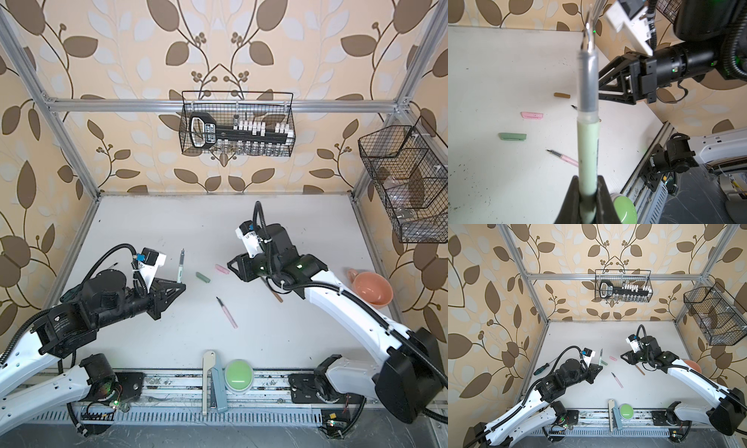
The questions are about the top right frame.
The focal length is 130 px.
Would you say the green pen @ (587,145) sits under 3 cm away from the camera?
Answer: no
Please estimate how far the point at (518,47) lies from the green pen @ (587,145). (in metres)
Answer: 0.560 m
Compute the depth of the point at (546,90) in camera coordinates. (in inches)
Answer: 16.8 in
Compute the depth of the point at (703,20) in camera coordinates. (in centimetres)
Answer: 16.7 cm
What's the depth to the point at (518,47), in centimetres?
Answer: 46.3 cm
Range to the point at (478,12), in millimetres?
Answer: 413 mm
